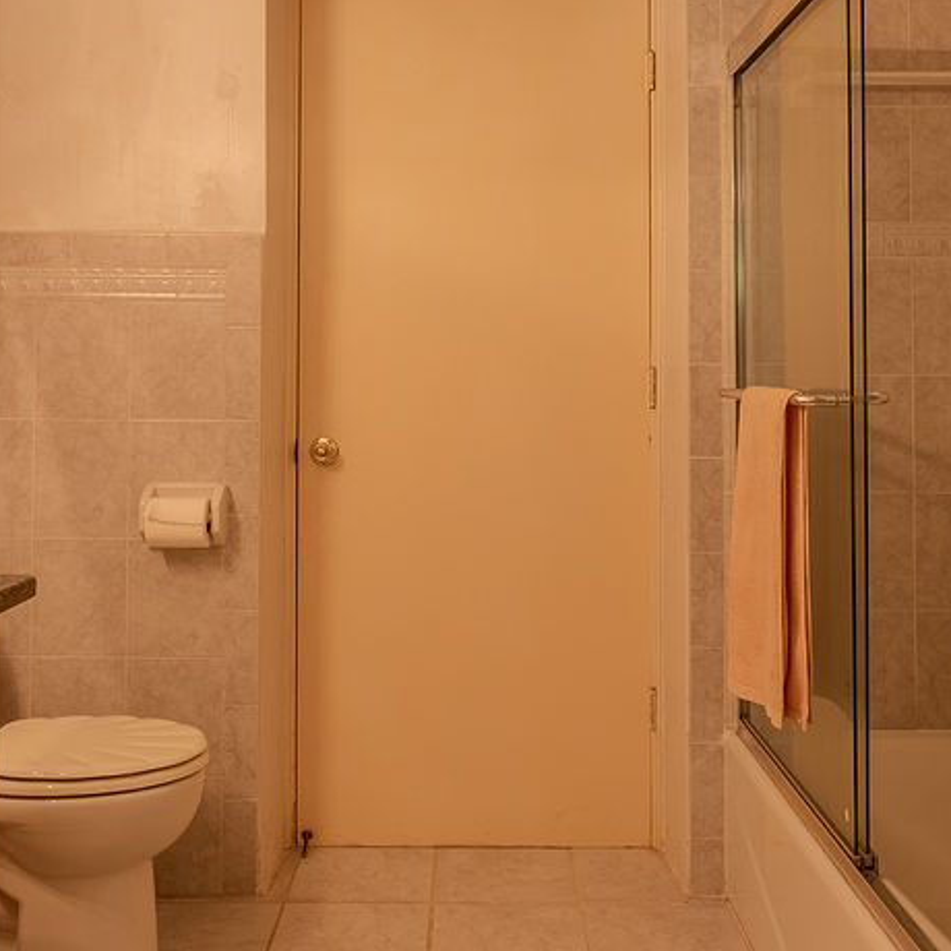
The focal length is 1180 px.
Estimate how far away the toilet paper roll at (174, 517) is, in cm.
240.0
